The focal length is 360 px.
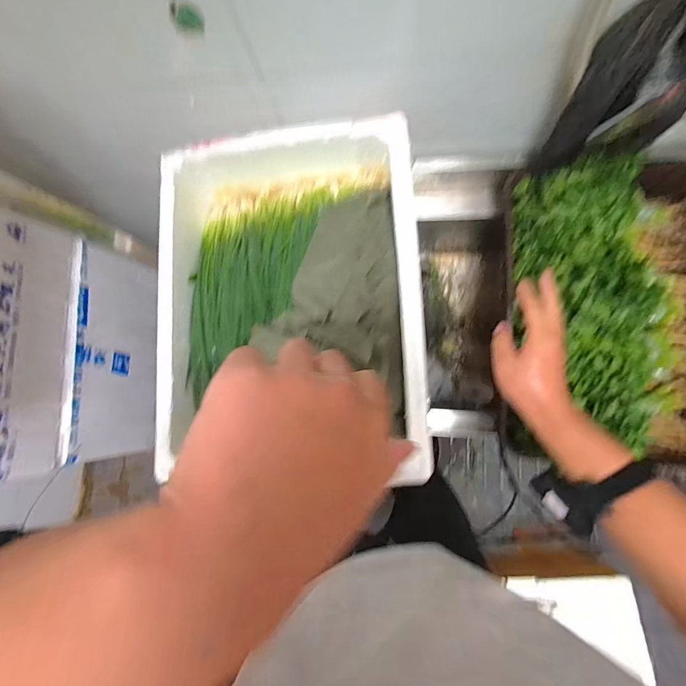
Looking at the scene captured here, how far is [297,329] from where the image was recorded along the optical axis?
22.55 inches

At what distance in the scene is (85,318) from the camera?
0.878 meters

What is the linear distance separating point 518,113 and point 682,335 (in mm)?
514

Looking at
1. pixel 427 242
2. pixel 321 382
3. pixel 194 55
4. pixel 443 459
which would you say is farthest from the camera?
pixel 443 459

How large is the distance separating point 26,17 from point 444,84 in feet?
2.159

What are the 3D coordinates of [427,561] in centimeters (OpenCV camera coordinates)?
(8.5, 22.1, 36.3)

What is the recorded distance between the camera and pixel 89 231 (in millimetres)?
550

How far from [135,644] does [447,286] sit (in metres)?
1.075

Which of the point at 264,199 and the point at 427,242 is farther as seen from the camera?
the point at 427,242

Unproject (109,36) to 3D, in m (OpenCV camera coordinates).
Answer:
(-0.352, -0.463, 0.543)

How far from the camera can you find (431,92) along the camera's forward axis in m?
0.704

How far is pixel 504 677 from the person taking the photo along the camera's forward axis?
9.91 inches

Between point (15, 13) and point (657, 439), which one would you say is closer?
point (15, 13)

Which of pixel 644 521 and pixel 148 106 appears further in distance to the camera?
pixel 148 106

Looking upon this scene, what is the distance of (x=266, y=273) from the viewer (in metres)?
0.624

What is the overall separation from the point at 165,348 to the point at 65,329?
1.345 feet

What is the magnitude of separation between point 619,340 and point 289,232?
1.928 feet

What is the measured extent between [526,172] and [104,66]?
0.778 metres

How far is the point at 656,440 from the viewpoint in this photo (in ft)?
2.259

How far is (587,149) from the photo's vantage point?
0.664m

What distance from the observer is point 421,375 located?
1.796ft

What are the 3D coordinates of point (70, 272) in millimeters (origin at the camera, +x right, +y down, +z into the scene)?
(-648, -168, 855)

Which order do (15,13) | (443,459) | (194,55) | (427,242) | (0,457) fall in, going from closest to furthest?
(15,13), (194,55), (0,457), (427,242), (443,459)
